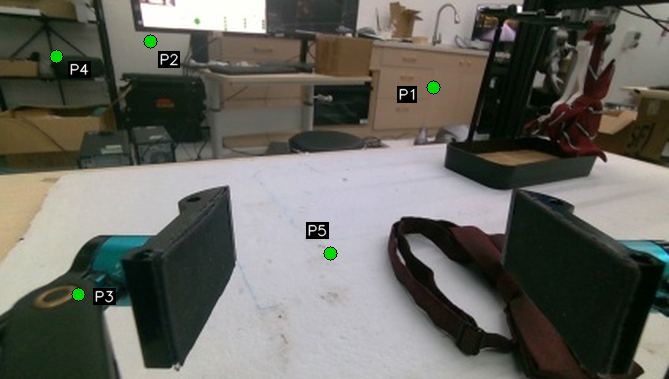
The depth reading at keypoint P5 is 0.25 m.
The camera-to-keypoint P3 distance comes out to 0.06 m.
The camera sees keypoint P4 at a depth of 2.43 m.
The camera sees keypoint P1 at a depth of 3.11 m.
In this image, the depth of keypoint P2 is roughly 2.53 m.
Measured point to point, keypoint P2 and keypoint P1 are 2.34 m apart.
